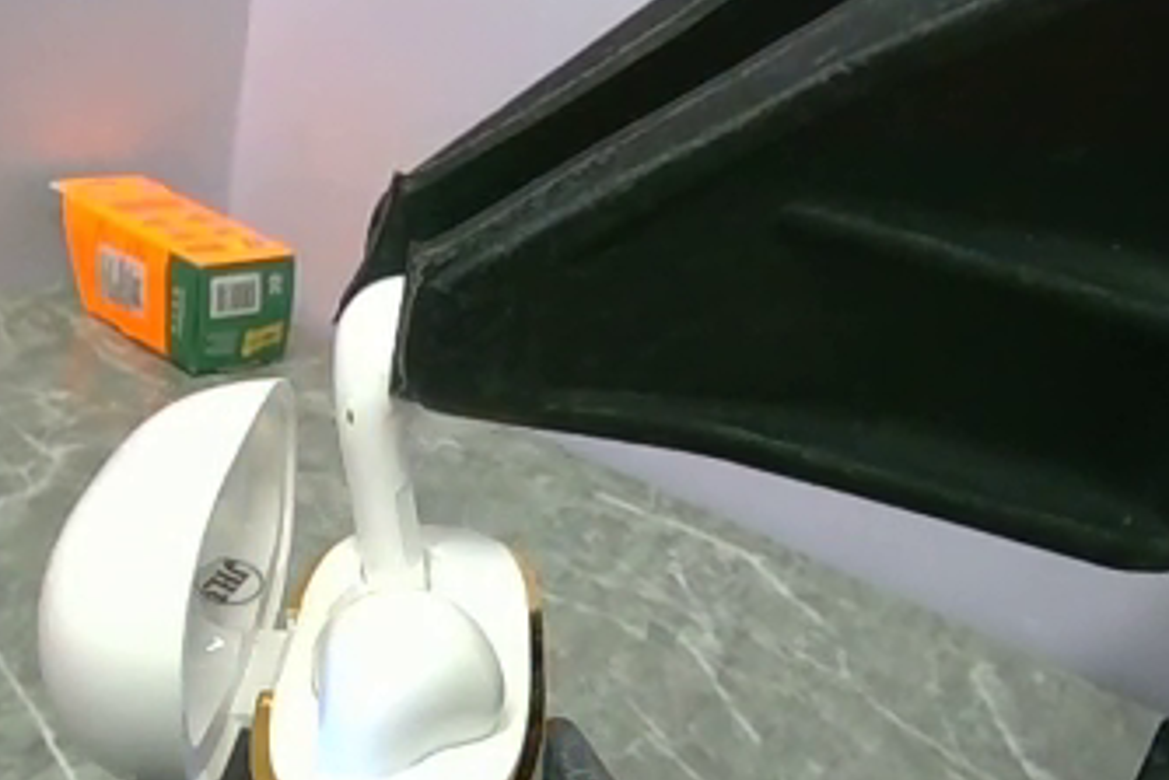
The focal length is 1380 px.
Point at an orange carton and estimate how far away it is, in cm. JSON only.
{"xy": [187, 281], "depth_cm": 77.7}
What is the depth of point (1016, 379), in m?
0.128
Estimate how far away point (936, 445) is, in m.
0.132
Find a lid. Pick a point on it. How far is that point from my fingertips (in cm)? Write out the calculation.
Where the fingertips would meet: pixel (420, 742), depth ≈ 14.9 cm
Lid: pixel (173, 554), depth ≈ 11.0 cm
Forward = object depth - fingertip depth = 11.0 - 14.9 = -3.9 cm
Right of the fingertips ≈ -1.8 cm
Down from the fingertips ≈ -2.0 cm
Distance = √(forward² + right² + down²) = √((-3.9)² + (-1.8)² + (-2.0)²) = 4.7 cm
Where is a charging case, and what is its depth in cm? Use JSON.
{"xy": [173, 638], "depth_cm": 10.8}
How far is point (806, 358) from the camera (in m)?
0.126
